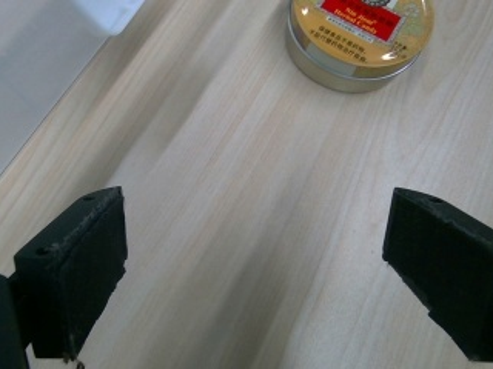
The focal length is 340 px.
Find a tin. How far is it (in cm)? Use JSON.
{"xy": [361, 37], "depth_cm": 15.7}
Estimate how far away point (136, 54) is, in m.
0.178
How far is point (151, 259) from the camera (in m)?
0.150
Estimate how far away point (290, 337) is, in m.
0.143
